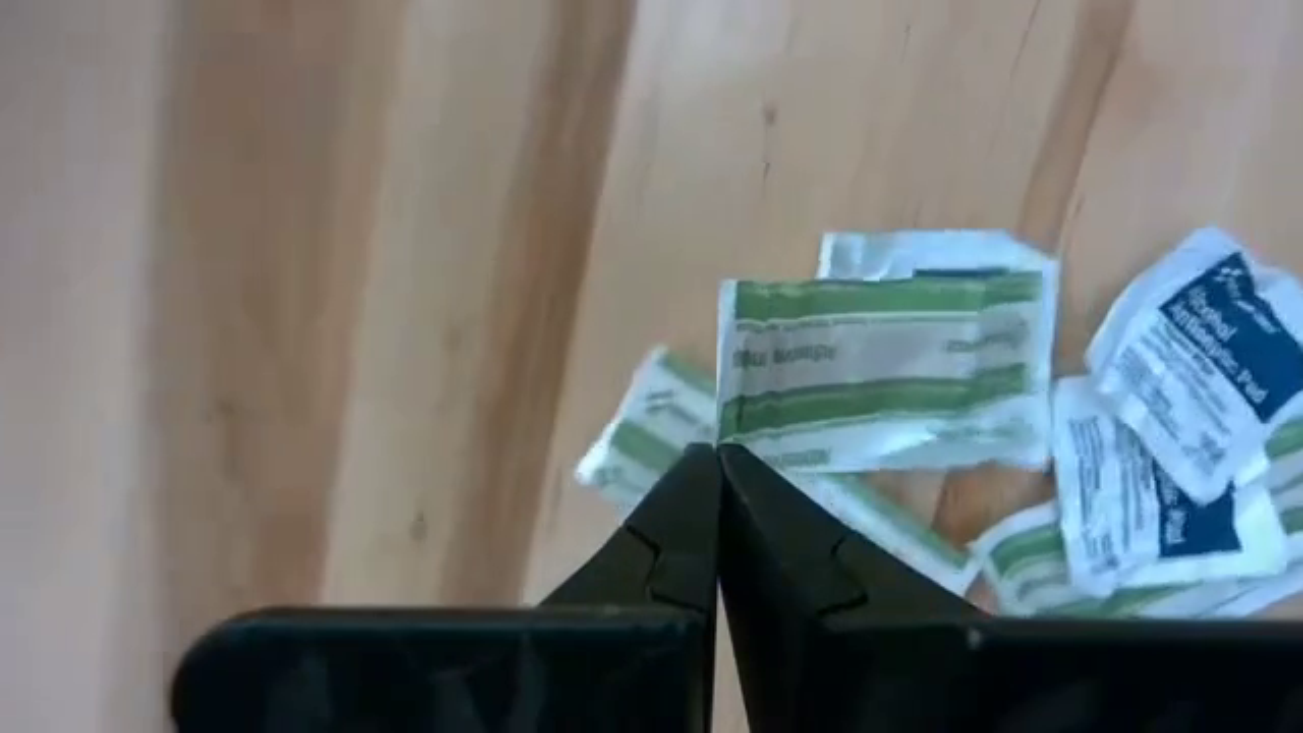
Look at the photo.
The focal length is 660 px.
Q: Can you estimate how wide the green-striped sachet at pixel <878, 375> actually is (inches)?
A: 1.6 in
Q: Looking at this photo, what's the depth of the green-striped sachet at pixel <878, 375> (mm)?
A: 140 mm
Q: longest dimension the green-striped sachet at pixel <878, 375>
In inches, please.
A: 2.8 in
